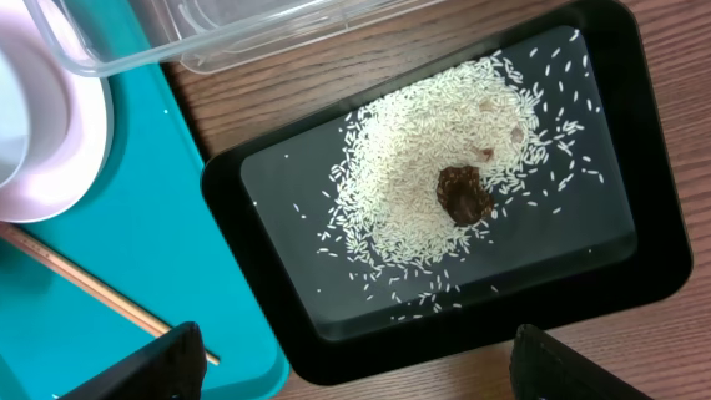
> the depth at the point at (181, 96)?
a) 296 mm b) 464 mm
a
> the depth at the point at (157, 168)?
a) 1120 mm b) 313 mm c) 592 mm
b
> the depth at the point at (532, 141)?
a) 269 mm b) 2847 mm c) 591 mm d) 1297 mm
a
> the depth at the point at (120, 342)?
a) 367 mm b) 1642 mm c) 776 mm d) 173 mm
a
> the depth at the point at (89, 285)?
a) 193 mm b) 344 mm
b
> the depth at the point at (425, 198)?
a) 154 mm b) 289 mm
b
